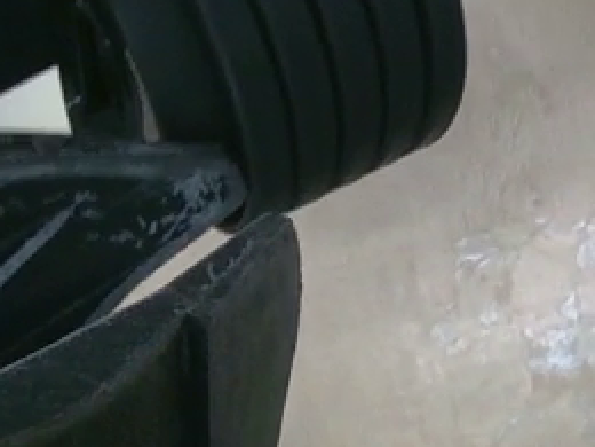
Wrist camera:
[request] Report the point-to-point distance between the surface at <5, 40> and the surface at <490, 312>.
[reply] 20.0 centimetres
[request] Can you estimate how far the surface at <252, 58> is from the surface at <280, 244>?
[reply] 6.7 centimetres
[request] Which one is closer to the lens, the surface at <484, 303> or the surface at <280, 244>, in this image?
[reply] The surface at <280, 244>
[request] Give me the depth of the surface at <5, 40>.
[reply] 24.9 centimetres
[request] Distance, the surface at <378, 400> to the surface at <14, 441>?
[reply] 34.5 centimetres
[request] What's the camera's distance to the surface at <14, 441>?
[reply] 7.4 centimetres
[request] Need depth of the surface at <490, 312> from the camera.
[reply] 37.0 centimetres
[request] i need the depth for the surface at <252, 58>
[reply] 19.3 centimetres
